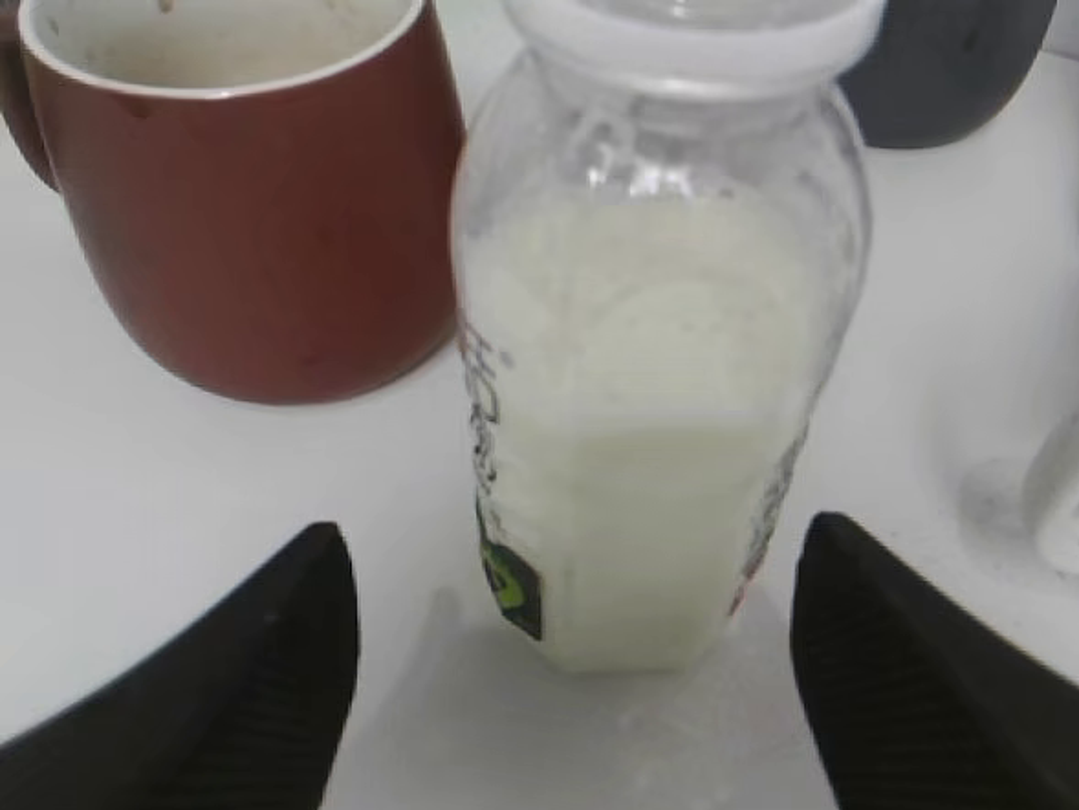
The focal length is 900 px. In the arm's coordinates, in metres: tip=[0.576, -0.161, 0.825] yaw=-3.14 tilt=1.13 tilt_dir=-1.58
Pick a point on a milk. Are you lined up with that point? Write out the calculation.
Milk: pixel (653, 394)
Where the gripper would land if lowered vertically: (570, 748)
Error right in the image ≈ 0.008 m
Error up in the image ≈ 0.011 m
Image right, in the arm's axes = (cos(yaw), sin(yaw)) = (cos(-3.14), sin(-3.14)) = (-1.000, -0.002)
Image up, in the arm's axes = (-sin(yaw), cos(yaw)) = (0.002, -1.000)
Move = error right × image right + error up × image up = 0.008 × (-1.000, -0.002) + 0.011 × (0.002, -1.000) = (-0.008, -0.011) m
New position = tip + move = (0.576, -0.161) + (-0.008, -0.011) = (0.568, -0.172) m
Distance to move = √((-0.008)² + (-0.011)²) = 0.014 m
Lined up (within 0.02 m)? 0.014 < 0.02, so yes
